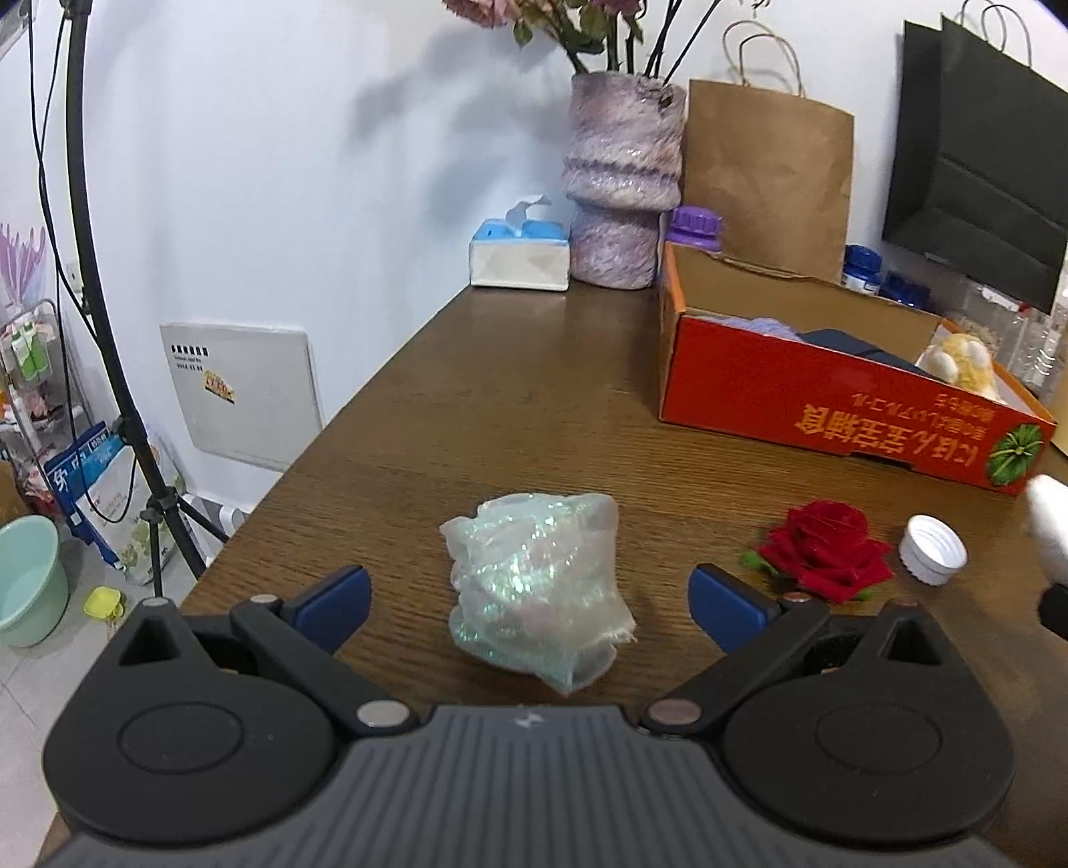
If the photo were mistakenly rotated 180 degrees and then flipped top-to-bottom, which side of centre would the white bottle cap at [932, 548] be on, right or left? Left
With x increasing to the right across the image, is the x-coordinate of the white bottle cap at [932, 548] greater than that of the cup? Yes
